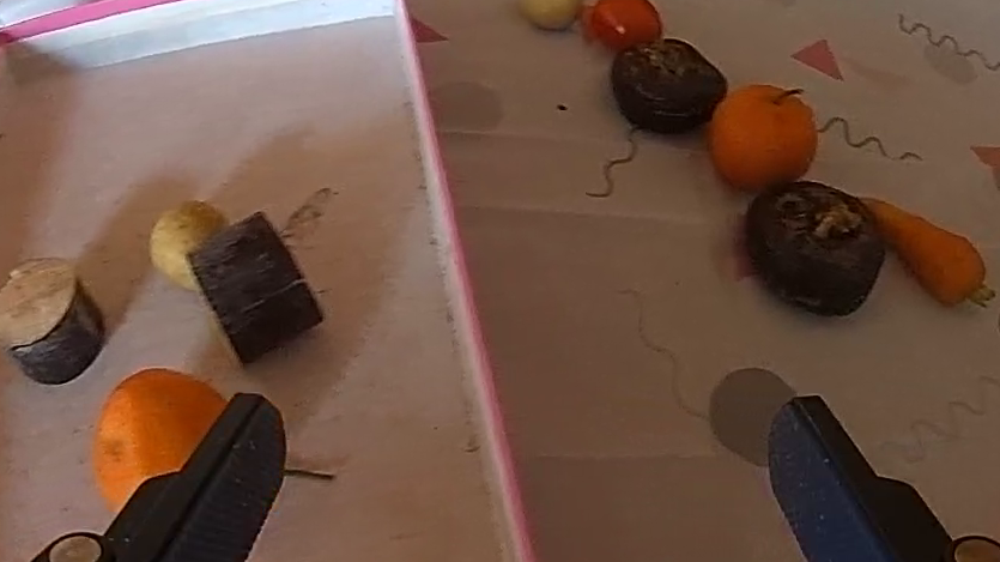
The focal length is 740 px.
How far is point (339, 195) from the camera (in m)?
0.238
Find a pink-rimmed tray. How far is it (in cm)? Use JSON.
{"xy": [466, 326], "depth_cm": 18.2}
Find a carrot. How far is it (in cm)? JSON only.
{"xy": [933, 254], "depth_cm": 22.6}
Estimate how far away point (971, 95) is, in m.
0.305
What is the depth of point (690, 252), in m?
0.236
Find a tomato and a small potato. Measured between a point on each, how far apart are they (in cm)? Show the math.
Tomato: pixel (624, 17), depth: about 28.9 cm
Small potato: pixel (185, 242), depth: about 19.7 cm
Difference in the image plane: about 16.3 cm
Depth difference = 28.9 - 19.7 = 9.2 cm
Distance = sqrt(difference in the image plane^2 + depth difference^2) = sqrt(16.3^2 + 9.2^2) = 18.7 cm
